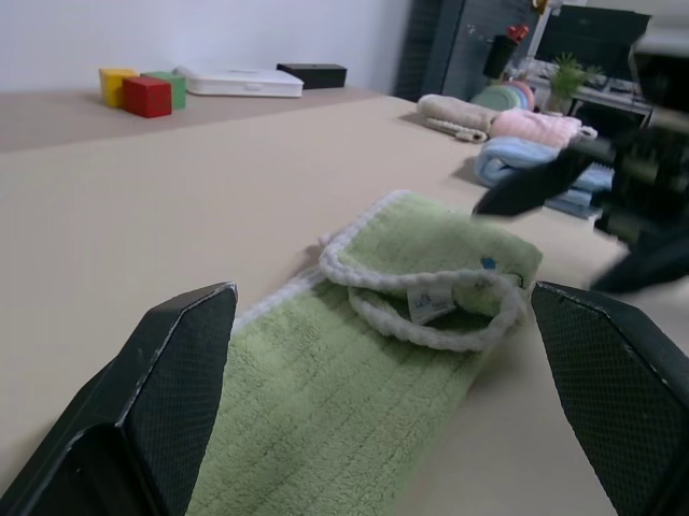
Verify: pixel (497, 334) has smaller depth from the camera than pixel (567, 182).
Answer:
Yes.
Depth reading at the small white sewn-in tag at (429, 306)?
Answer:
22.6 centimeters.
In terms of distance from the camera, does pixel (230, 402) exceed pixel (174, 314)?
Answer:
Yes.
